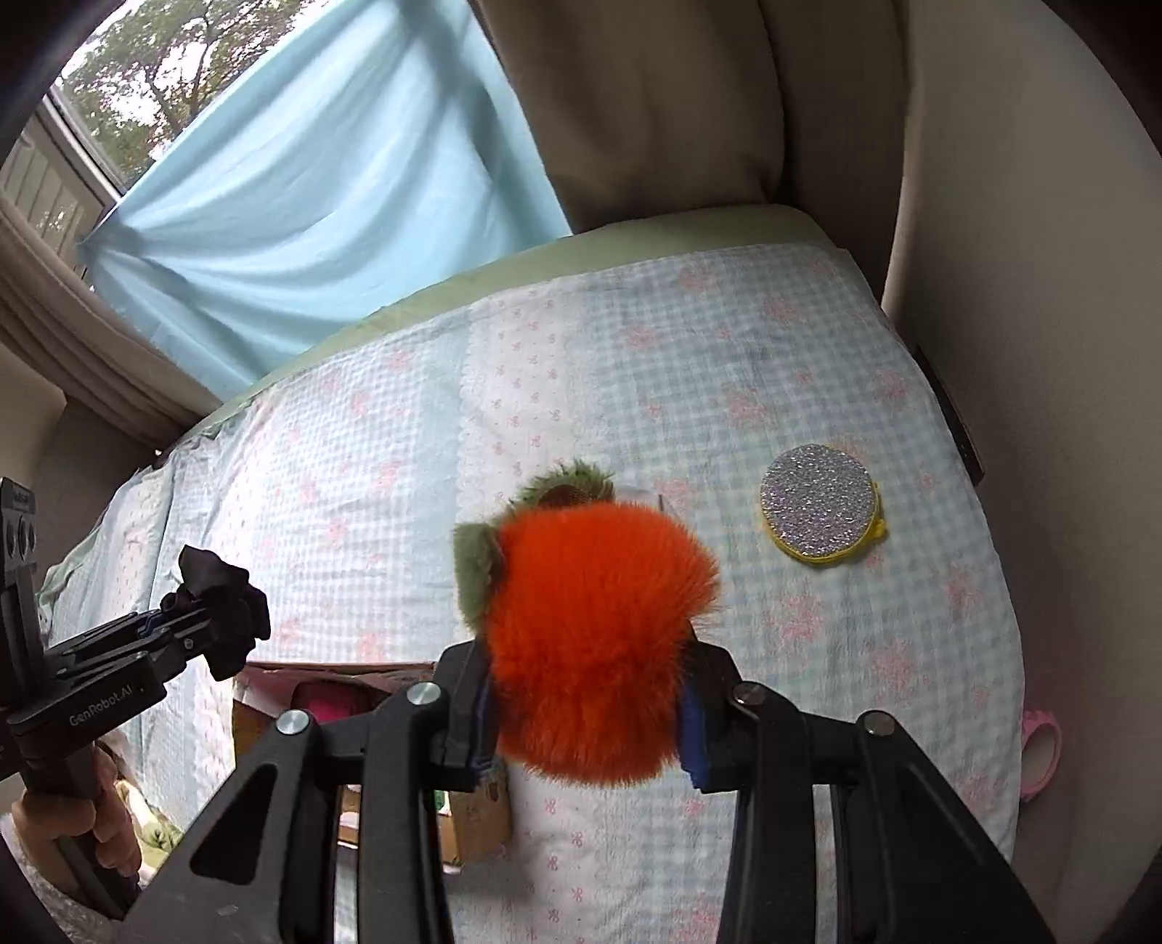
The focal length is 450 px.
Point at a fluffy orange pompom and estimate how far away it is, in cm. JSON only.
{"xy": [595, 680], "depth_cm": 8.2}
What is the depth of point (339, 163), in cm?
59.6
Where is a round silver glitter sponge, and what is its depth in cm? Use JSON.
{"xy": [817, 496], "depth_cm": 34.5}
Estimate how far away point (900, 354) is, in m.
0.38
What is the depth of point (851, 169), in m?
0.44
